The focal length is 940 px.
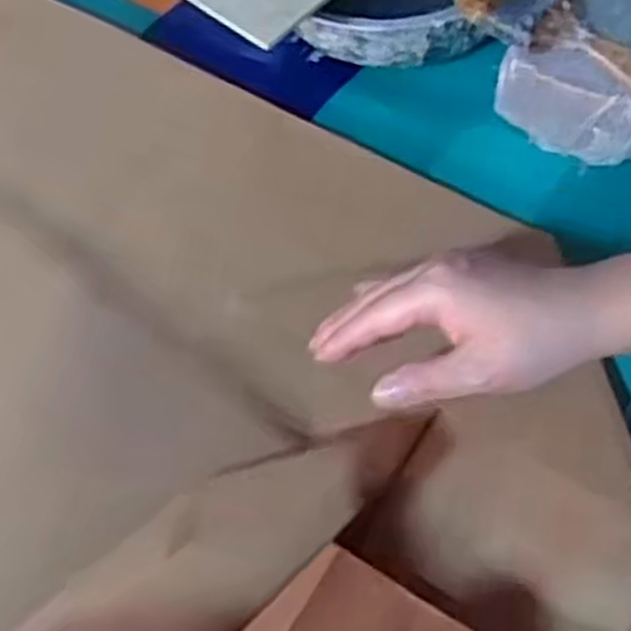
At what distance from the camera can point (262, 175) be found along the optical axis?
622 mm

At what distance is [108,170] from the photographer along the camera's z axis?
2.076 feet

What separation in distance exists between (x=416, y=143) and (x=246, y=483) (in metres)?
0.285

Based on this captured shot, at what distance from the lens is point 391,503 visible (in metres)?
0.486

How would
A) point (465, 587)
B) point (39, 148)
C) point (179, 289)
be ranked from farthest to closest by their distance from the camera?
point (39, 148)
point (179, 289)
point (465, 587)

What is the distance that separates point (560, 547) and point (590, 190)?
0.245 m

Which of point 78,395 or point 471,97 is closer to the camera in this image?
point 78,395

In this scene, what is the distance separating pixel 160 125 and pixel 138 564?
13.03 inches

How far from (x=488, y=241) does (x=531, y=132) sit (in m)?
0.097

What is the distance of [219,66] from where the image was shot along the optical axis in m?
0.708

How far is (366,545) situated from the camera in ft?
1.577

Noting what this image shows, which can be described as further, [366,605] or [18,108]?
[18,108]

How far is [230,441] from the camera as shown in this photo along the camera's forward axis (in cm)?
49.7

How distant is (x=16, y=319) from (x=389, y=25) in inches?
11.20

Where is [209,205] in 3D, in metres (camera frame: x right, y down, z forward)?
(-0.065, -0.070, 0.613)

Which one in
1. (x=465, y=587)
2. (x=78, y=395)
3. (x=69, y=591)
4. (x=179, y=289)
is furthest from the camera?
(x=179, y=289)

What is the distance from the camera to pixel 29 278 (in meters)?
0.583

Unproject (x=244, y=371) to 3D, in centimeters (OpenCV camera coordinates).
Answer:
(-3.8, 3.0, 54.2)

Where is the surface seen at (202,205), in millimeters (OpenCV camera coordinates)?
(-70, -70, 614)

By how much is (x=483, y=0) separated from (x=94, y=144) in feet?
0.887

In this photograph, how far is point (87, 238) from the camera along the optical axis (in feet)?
1.976

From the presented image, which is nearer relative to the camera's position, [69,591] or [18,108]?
[69,591]

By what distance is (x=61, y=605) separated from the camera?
0.405 metres
